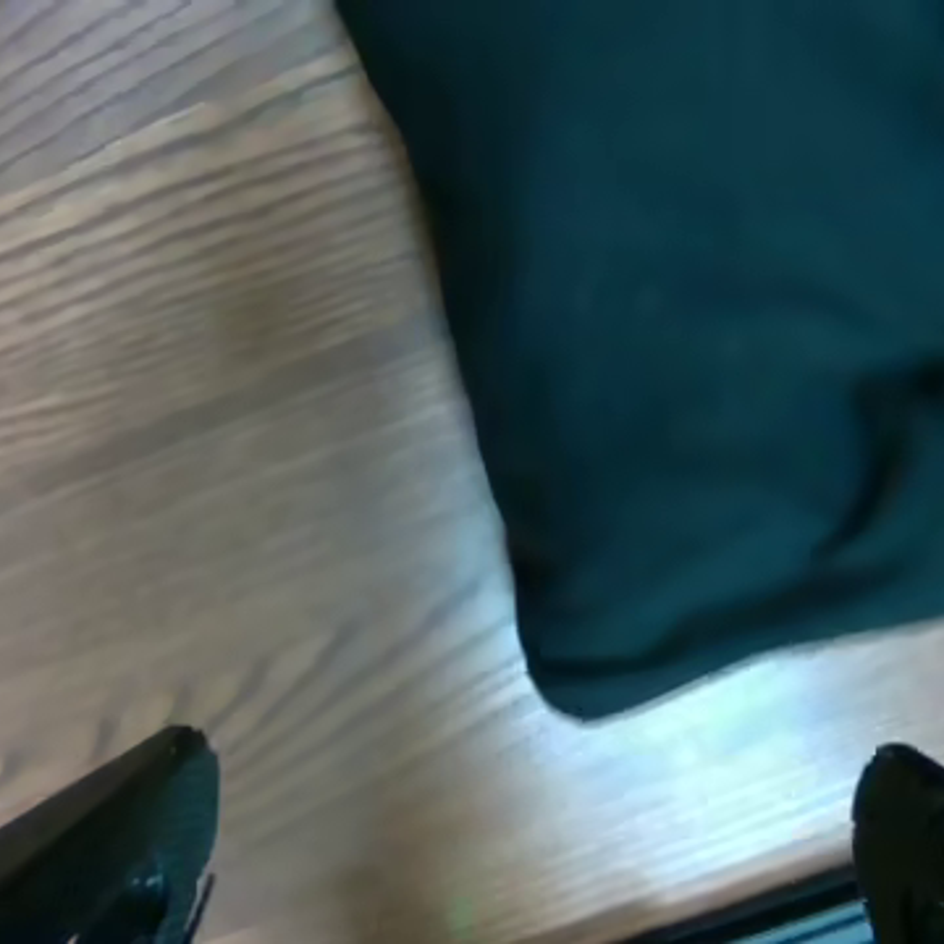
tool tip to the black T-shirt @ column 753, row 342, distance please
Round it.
About 17 cm.
